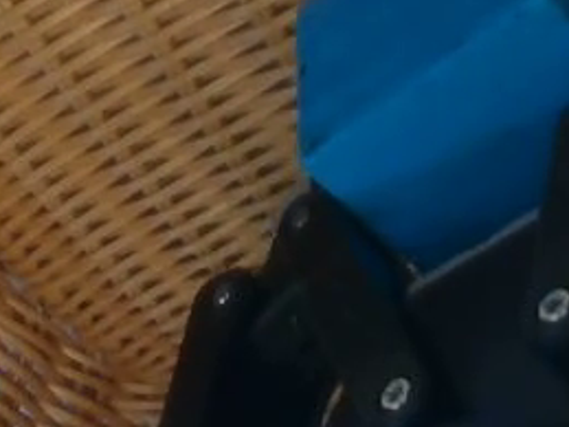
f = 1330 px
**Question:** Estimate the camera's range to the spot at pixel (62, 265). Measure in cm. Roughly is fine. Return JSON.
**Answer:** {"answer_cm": 34}

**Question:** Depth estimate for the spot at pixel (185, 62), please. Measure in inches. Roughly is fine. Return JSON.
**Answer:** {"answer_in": 12}

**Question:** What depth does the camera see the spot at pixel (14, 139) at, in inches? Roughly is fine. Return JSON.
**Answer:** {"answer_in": 13}

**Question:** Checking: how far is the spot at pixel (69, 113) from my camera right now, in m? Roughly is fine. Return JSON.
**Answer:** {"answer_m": 0.31}

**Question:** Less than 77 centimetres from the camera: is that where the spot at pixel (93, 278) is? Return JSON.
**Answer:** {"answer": true}

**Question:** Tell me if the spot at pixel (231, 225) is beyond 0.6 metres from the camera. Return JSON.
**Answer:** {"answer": false}

